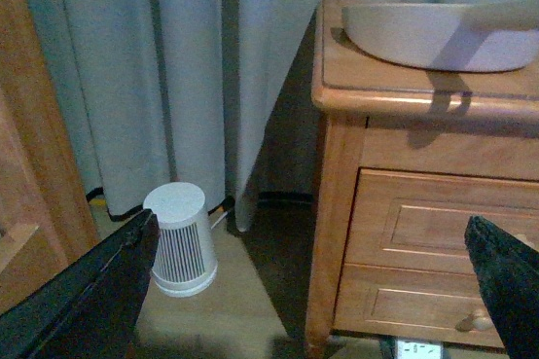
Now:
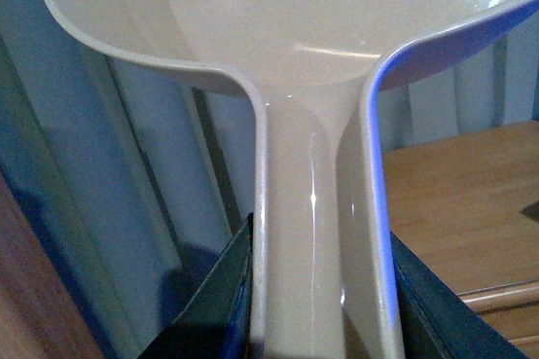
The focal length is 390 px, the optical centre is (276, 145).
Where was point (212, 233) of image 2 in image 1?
[202, 59]
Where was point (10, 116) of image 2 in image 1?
out of view
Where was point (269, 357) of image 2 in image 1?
moved
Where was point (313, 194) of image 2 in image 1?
out of view
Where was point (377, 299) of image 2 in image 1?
moved
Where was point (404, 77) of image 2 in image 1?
moved
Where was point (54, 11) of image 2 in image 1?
out of view
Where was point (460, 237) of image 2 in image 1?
hidden
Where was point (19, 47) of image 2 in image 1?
out of view
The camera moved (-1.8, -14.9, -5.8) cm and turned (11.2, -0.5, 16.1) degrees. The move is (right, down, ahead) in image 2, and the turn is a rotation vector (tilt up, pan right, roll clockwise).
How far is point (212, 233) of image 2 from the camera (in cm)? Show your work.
Same point in image 1: (202, 59)
Lens distortion: small
Without the rotation = (202, 59) rotated by (-11.2, 0.5, -16.1) degrees = (197, 158)
Shift in y = 158 - 233 = -75 px
Pixels from centre = 158 - 145 = 13 px
Depth = (focal length * move down - pixels from centre * move ahead) / shift = (390 * (-14.9) - 13 * (-5.8)) / (-75) = (-5811 - (-75.4)) / (-75) = -5735.6 / (-75) = 76.5 cm
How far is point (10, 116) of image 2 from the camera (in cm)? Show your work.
Same point in image 1: out of view, so can't triangulate
Depth ≈ 65.8 cm
